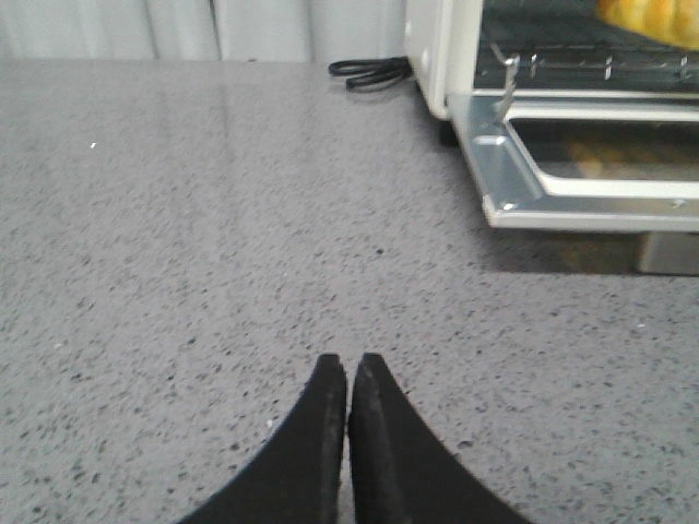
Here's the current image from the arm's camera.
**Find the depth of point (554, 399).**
7.6 inches

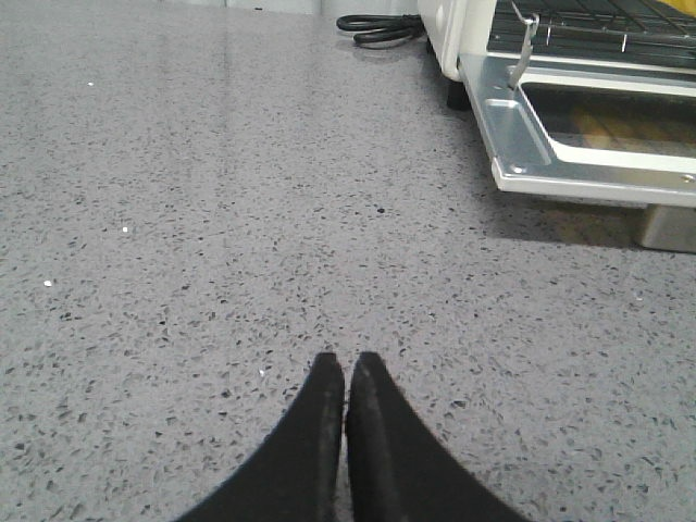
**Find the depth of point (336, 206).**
10.6 inches

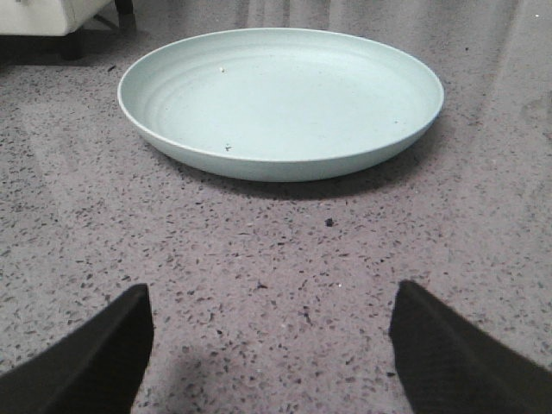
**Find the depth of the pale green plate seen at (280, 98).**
12.0 inches

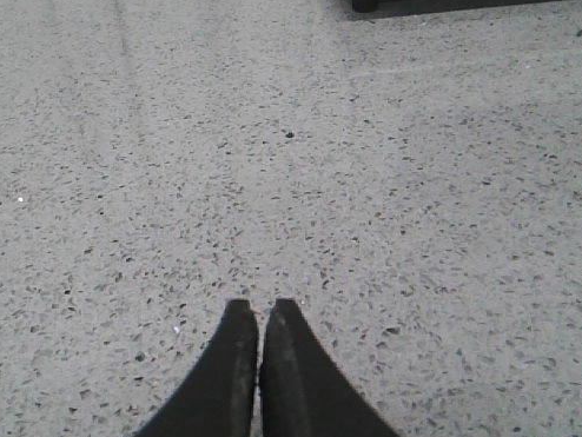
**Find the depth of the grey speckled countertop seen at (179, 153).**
10.2 inches

